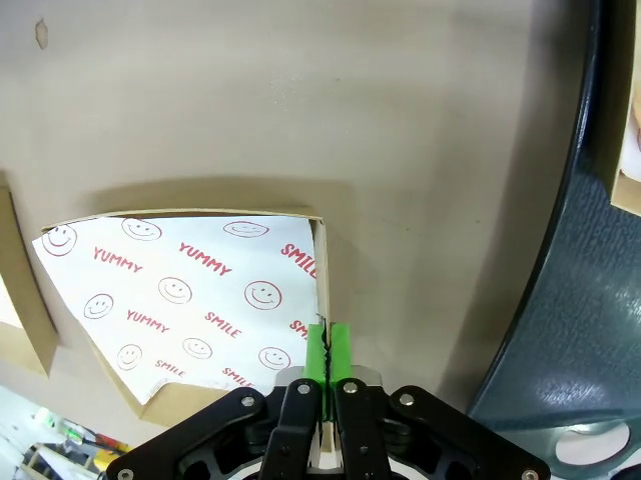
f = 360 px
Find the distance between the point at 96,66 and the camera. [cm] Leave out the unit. 12.2
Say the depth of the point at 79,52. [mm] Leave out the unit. 119
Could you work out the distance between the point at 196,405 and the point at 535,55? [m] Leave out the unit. 0.250
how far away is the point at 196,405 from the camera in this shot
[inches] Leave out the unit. 7.9
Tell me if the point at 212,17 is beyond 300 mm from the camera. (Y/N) N
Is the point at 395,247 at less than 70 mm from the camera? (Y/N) N
